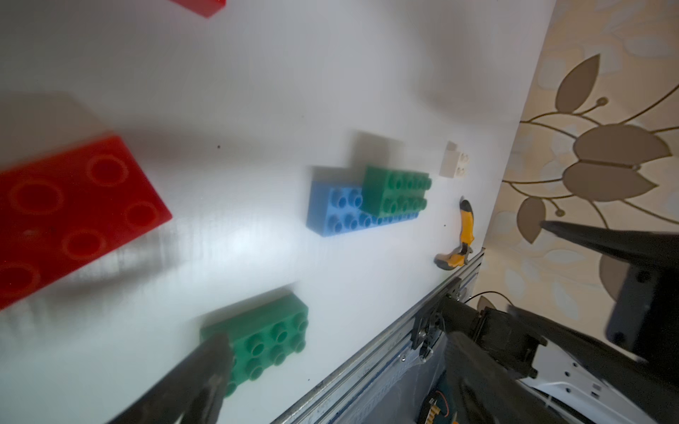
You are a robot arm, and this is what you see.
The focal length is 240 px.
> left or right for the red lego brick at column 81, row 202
left
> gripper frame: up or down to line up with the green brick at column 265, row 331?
down
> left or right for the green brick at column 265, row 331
left
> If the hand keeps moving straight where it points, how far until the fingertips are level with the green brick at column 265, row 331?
35 millimeters
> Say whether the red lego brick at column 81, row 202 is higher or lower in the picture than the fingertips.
higher
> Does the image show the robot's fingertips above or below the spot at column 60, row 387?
above
